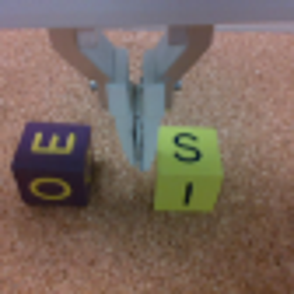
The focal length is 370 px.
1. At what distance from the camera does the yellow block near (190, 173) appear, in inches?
It's about 7.3 in away.
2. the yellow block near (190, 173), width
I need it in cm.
It measures about 3.2 cm.
